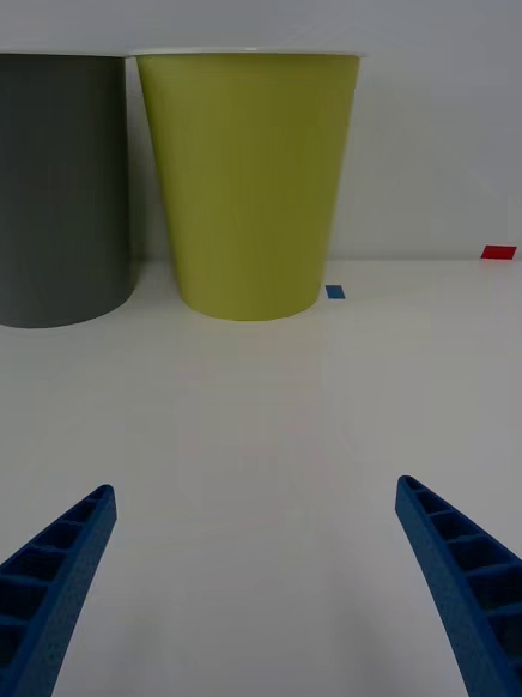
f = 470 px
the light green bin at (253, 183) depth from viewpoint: 0.39 m
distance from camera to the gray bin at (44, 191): 0.39 m
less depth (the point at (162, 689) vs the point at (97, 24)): the point at (162, 689)
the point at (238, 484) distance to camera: 0.28 m
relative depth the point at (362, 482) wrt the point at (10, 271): -0.13 m
